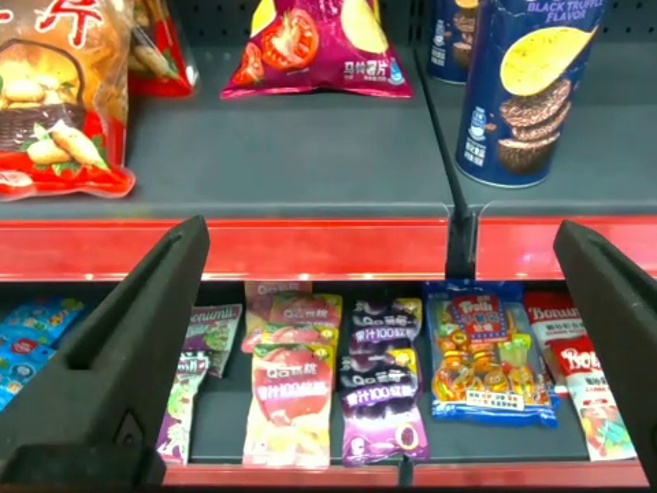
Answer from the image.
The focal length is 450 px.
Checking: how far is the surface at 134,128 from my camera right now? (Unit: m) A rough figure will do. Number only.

0.37

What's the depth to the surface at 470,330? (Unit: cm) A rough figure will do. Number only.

66

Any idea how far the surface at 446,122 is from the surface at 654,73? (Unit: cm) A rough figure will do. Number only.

23

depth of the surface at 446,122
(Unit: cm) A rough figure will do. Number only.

36

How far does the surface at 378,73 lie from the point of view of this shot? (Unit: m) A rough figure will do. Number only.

0.39

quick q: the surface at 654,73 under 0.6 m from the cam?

yes

